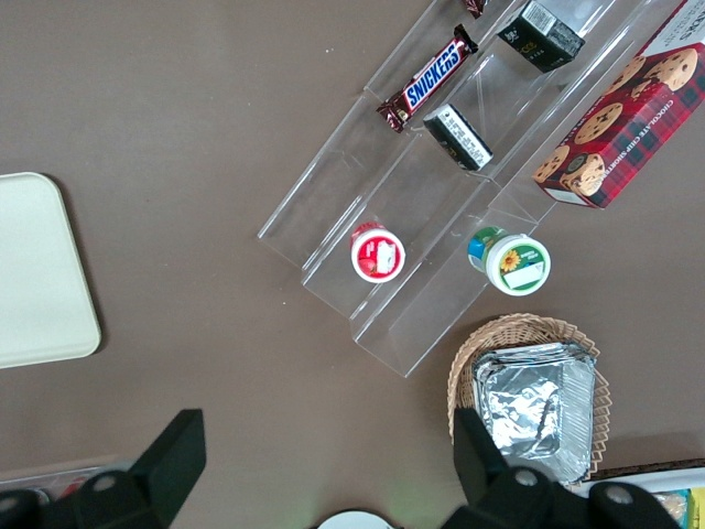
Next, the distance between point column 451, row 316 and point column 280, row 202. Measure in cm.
26.3
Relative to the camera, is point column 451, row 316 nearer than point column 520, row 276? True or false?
false
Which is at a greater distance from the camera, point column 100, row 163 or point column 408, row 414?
point column 408, row 414
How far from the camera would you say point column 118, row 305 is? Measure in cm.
59.5
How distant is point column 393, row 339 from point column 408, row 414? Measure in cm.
14.3
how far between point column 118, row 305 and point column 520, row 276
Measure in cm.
51.6
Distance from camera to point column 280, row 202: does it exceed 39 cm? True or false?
true
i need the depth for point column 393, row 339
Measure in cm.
59.0
